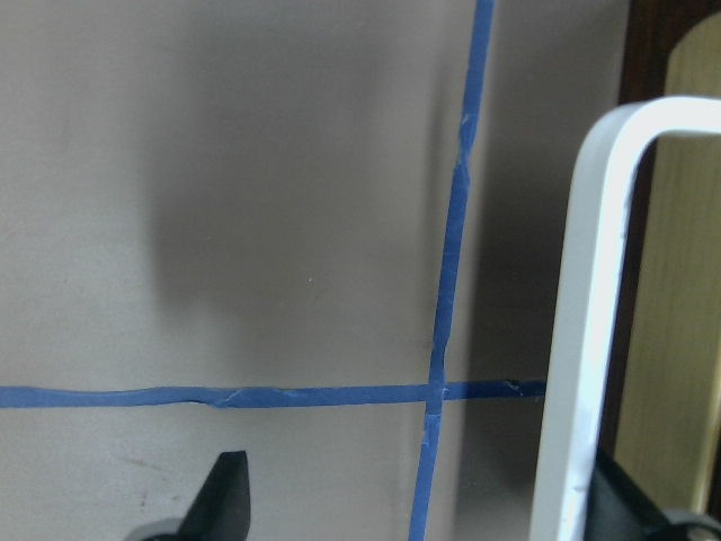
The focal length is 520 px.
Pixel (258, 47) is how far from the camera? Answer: 234 mm
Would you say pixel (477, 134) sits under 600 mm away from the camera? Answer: Yes
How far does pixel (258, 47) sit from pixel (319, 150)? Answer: 52 mm
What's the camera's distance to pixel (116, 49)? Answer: 218 mm
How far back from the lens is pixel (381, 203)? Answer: 265 mm
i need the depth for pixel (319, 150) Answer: 251 mm
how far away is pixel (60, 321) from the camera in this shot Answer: 230 mm
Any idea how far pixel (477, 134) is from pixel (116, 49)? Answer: 173 mm
